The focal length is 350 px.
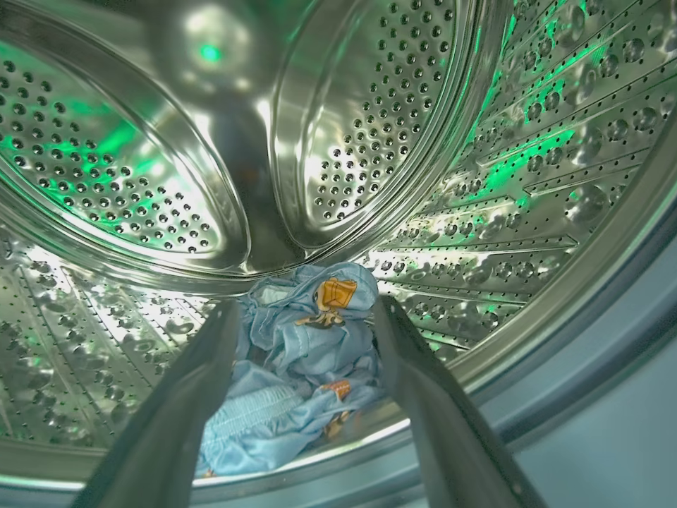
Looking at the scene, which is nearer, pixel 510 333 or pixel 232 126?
pixel 510 333

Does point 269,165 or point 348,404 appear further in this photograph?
point 269,165

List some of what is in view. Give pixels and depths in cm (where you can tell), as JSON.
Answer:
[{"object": "light-blue garment", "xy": [297, 353]}, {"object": "perforated steel drum", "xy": [79, 177], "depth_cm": 32.0}]

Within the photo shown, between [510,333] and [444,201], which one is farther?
[444,201]

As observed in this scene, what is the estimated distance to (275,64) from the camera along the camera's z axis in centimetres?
29.6

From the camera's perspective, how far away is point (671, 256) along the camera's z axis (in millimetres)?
120

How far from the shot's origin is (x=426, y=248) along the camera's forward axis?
13.89 inches

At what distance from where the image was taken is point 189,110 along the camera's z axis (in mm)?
304

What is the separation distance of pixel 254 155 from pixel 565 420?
12.24 inches

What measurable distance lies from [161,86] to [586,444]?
359 mm

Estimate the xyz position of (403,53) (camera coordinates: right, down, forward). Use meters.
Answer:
(0.061, -0.193, 0.331)

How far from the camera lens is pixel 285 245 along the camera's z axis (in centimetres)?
41.6

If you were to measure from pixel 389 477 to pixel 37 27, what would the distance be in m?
0.381

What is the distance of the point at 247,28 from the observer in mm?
272

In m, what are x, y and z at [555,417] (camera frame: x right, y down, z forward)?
(0.079, 0.060, 0.132)

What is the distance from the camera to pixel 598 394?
0.126m

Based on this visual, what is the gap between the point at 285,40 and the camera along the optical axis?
0.286 m

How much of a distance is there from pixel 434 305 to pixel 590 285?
0.168 meters
